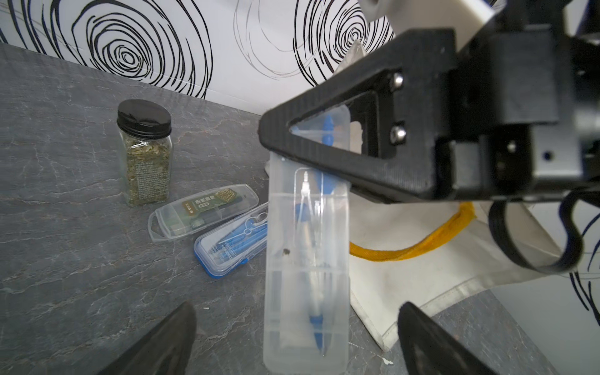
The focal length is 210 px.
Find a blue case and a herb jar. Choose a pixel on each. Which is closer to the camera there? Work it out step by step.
Blue case: pixel (230, 246), depth ≈ 24.7 cm
Herb jar: pixel (144, 152), depth ≈ 20.1 cm
Compare the depths: 20.1 < 24.7
Closer to the camera: herb jar
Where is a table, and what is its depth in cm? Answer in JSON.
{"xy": [65, 259], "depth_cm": 18.5}
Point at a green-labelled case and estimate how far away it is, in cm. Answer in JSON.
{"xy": [201, 210], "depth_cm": 25.8}
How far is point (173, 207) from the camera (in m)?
0.244
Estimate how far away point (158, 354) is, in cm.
6.9
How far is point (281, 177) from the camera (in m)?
0.104
